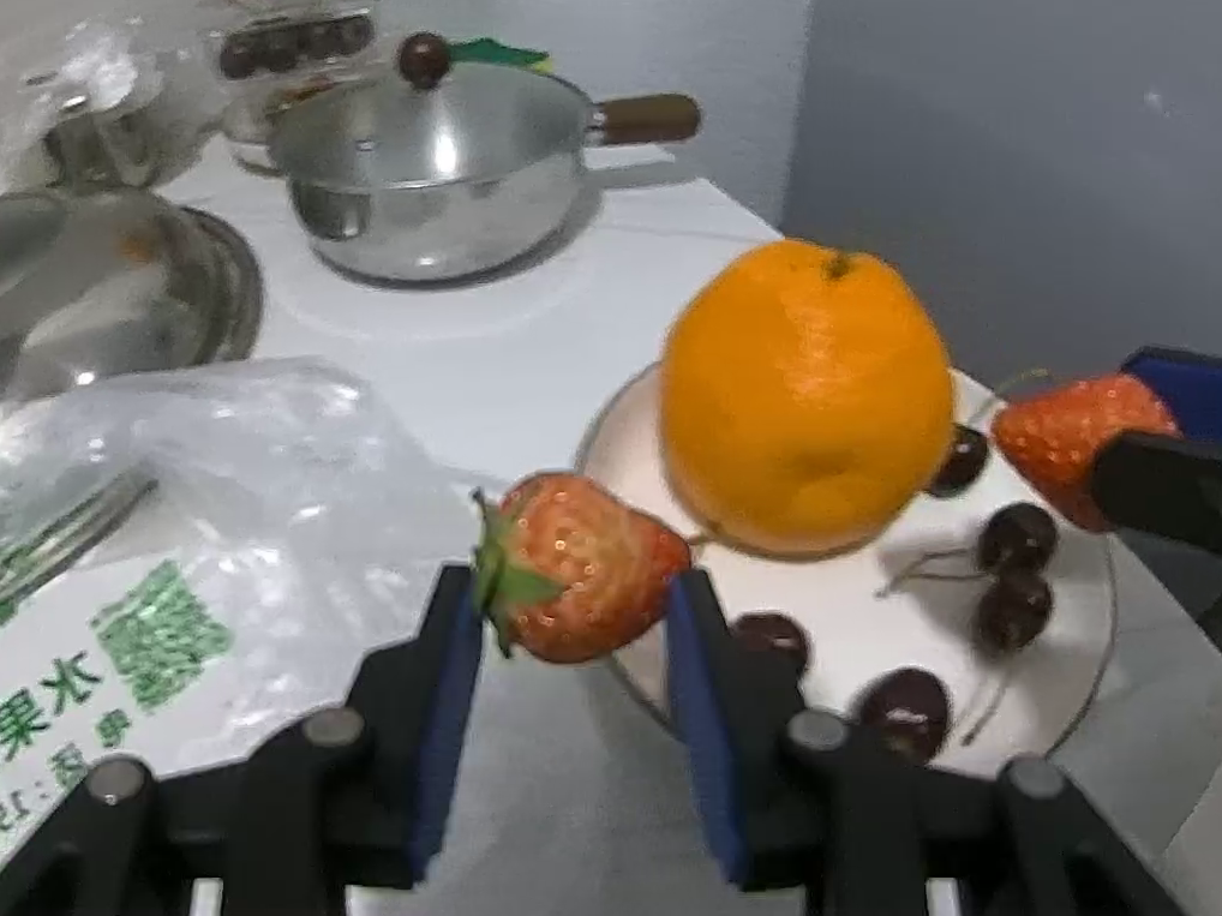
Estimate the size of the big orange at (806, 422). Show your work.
True size ~ 9.2 cm
Edge pixels: (806, 244), (806, 555)
Size in the image = 555 - 244 = 311 px
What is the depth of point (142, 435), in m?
0.183
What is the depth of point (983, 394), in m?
0.256
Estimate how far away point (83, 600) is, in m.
0.219
